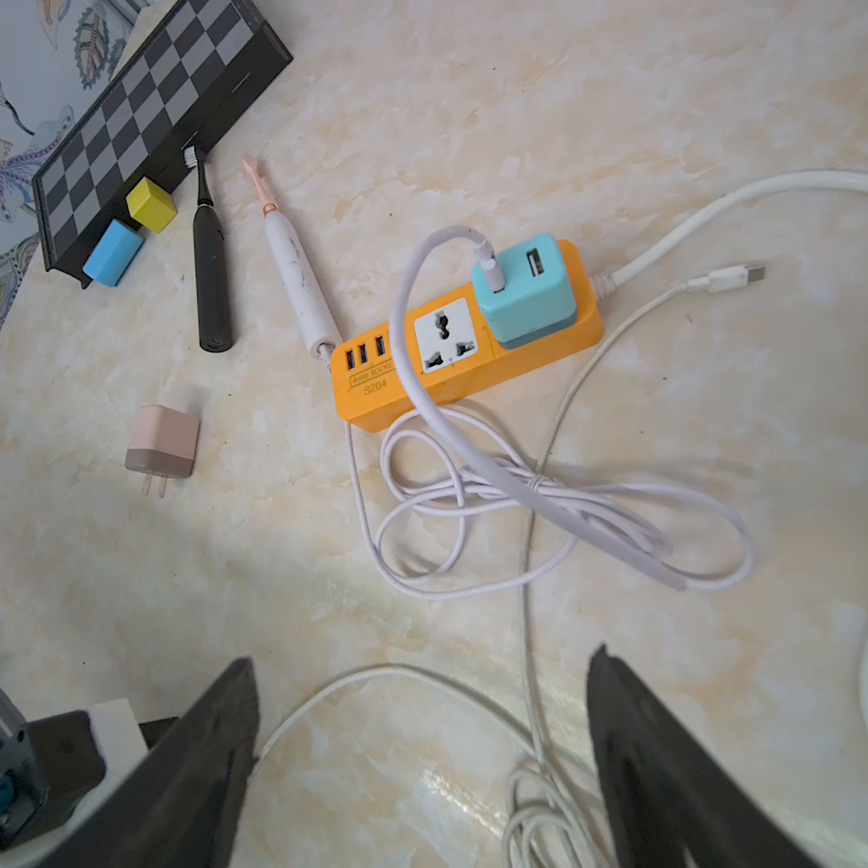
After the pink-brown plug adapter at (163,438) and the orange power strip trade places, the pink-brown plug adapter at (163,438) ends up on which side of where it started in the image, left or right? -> right
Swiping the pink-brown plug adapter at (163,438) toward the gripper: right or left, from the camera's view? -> right
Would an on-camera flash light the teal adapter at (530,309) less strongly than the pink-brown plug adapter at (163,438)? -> no
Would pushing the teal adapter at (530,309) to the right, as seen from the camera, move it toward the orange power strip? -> no
